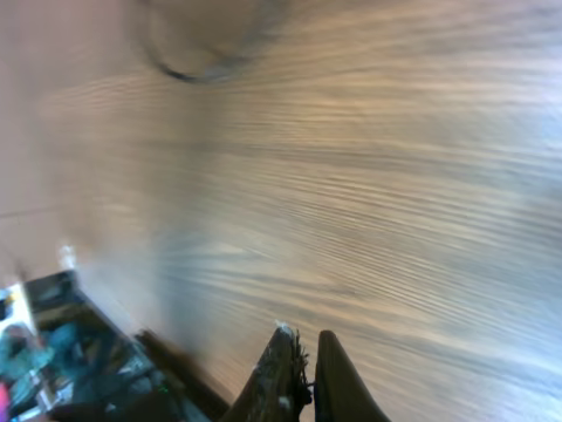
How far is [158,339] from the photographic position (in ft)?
1.758

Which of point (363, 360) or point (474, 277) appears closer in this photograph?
point (474, 277)

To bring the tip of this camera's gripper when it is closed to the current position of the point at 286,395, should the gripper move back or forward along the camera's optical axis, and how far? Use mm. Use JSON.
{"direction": "back", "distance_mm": 31}

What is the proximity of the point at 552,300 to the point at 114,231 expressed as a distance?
536 mm

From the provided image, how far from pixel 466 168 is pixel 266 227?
0.520 feet

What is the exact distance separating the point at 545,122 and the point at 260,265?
22.1 cm

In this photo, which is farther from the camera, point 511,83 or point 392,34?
point 392,34

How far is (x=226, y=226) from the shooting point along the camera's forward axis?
1.085 ft

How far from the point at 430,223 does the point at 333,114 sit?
82 millimetres

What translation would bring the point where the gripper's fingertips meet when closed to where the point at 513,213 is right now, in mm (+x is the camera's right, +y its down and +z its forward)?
(92, -33, 60)

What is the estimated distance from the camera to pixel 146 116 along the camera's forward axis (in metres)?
0.390

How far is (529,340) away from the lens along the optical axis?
16.2 cm

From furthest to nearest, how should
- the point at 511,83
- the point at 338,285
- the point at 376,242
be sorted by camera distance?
the point at 338,285, the point at 376,242, the point at 511,83

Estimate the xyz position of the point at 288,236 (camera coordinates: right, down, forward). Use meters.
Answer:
(0.006, 0.018, 0.271)

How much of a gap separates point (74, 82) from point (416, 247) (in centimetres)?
51.1

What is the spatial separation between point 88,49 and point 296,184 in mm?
356

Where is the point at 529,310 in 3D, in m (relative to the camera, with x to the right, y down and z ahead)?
(0.111, 0.044, 0.159)

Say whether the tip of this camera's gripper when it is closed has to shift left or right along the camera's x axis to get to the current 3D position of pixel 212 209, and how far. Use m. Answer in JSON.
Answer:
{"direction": "left", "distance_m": 0.067}

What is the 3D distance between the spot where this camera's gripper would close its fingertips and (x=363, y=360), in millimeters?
171

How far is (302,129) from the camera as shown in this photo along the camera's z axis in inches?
9.26

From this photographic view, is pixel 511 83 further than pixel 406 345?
No

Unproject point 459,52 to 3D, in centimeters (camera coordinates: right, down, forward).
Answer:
(7.6, -6.8, 15.5)

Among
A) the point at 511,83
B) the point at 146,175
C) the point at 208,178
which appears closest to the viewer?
the point at 511,83

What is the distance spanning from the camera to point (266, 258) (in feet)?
0.982

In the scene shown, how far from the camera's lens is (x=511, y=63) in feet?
0.464

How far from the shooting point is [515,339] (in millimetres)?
167

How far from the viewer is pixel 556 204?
0.463 ft
